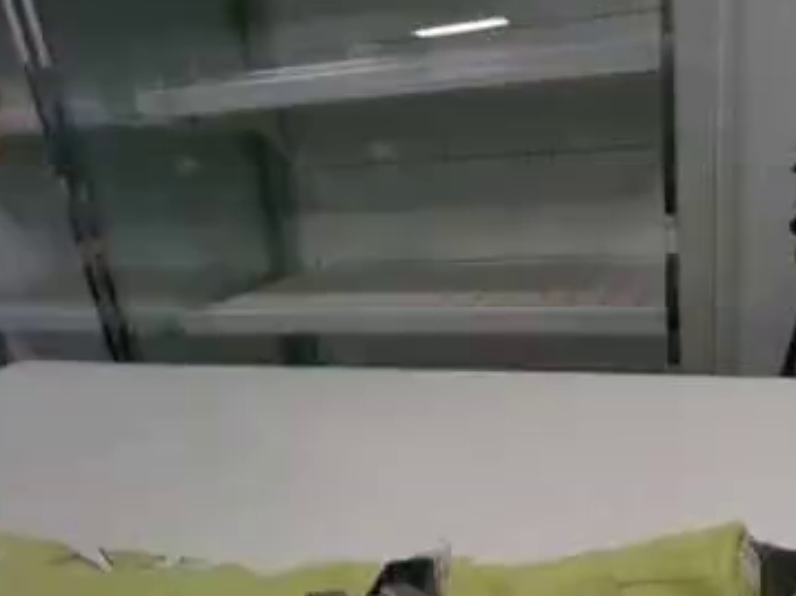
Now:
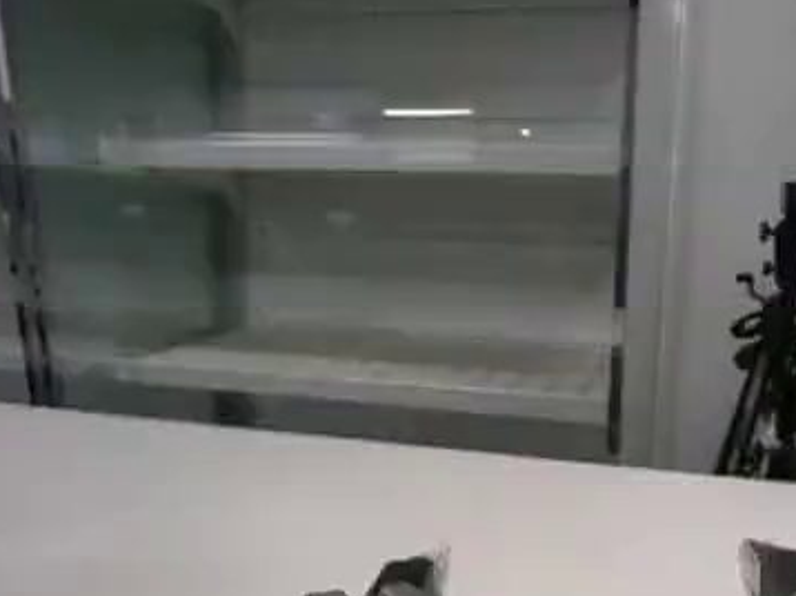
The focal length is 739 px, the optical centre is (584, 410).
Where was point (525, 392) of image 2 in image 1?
[582, 309]
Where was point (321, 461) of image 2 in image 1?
[381, 395]
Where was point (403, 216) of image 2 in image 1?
[443, 140]
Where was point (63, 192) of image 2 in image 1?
[111, 151]
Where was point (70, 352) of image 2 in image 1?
[140, 309]
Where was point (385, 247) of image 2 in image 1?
[429, 174]
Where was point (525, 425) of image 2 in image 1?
[586, 343]
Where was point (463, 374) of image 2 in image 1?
[518, 297]
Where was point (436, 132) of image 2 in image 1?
[468, 46]
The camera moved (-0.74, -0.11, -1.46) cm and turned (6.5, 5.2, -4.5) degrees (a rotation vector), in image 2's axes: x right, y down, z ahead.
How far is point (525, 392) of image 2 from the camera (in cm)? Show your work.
Match in image 1: (582, 309)
Lens distortion: small
Without the rotation = (582, 309) rotated by (-6.5, -5.2, 4.5) degrees = (520, 391)
Shift in x = 520 − 525 = -5 px, too small to triangulate
Estimated depth ≈ 111.0 cm
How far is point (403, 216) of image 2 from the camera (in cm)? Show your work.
Match in image 1: (443, 140)
Lens distortion: small
Without the rotation = (443, 140) rotated by (-6.5, -5.2, 4.5) degrees = (397, 215)
Shift in x = 397 − 403 = -6 px, too small to triangulate
Estimated depth ≈ 148.5 cm
